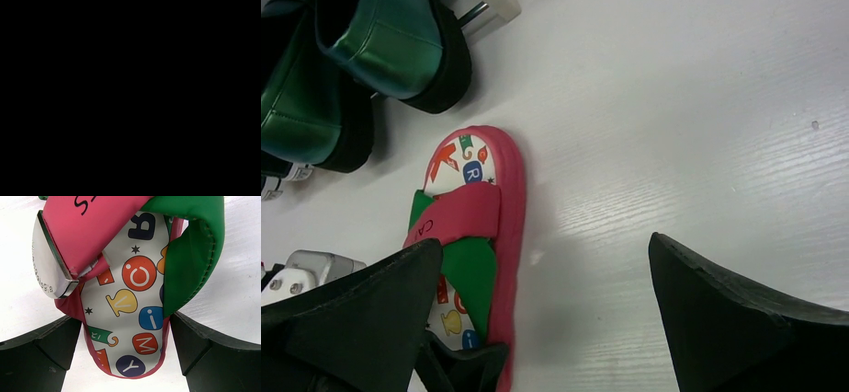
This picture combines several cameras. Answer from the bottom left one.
- distance from fingertips to the white lettered footbed near 134,298: 3 centimeters
